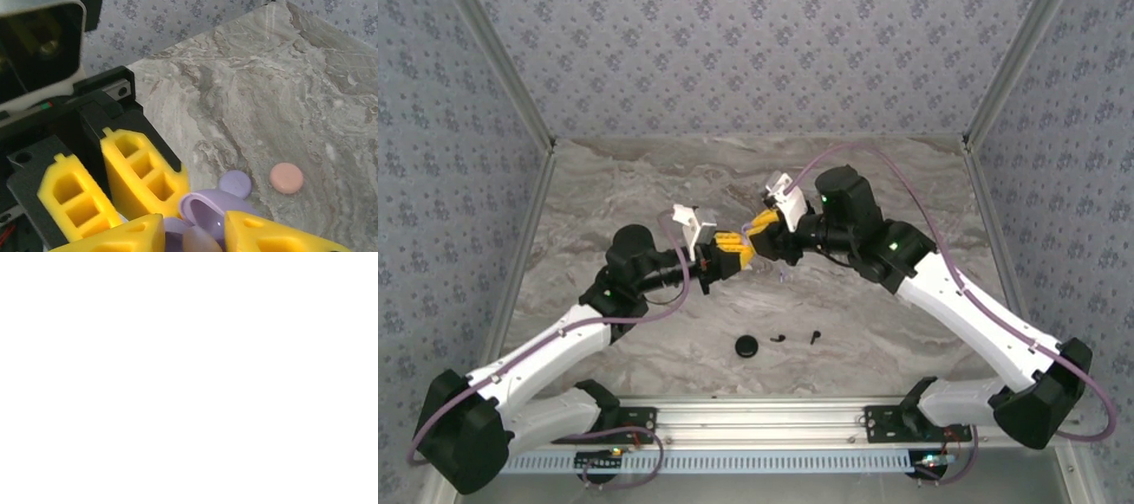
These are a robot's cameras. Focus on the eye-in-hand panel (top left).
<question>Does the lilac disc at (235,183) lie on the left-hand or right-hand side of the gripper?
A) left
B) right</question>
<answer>B) right</answer>
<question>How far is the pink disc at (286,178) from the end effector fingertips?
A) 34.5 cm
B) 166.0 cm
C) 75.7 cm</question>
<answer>A) 34.5 cm</answer>
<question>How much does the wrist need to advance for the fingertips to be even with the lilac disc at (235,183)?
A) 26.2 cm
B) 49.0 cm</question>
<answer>A) 26.2 cm</answer>
